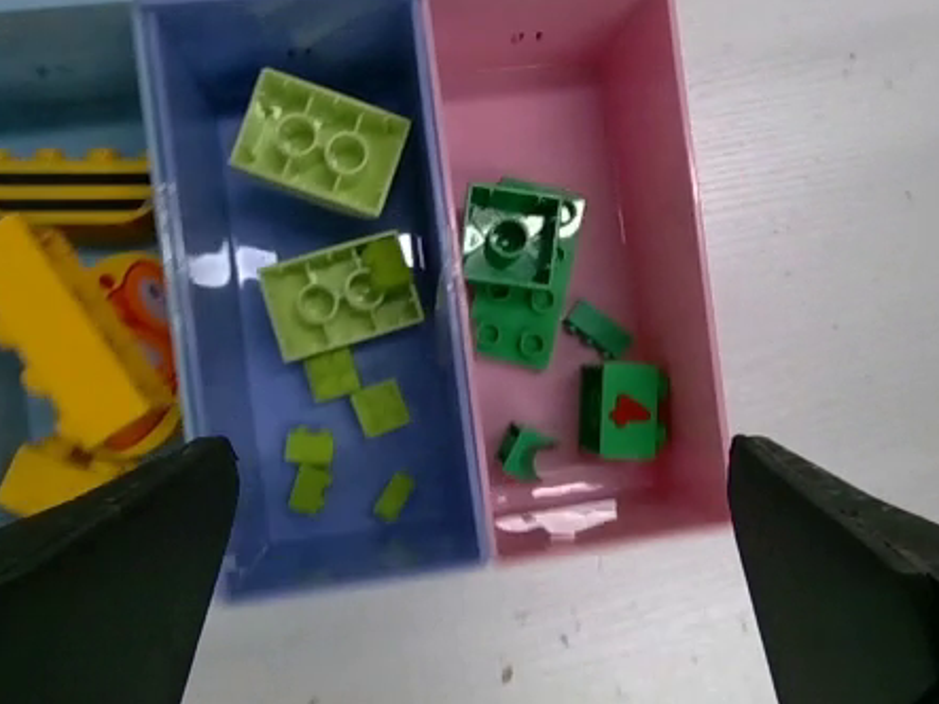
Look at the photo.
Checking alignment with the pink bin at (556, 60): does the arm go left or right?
Right.
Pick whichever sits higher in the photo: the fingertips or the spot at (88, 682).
The fingertips.
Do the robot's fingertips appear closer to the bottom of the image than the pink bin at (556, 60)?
Yes.
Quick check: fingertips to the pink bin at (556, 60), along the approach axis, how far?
18.7 cm.
